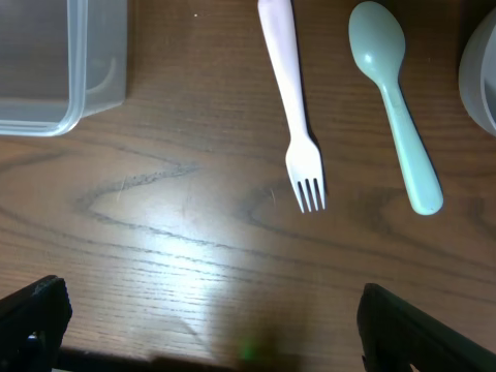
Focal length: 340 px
(1) how much sideways and how much vertical for the gripper to target the pale green spoon at column 375, row 31
Solution: You'd go 4.3 inches right and 2.8 inches up.
(2) How much more forward travel do the fingers need to be level with the pale green spoon at column 375, row 31?
Solution: Approx. 6.7 inches.
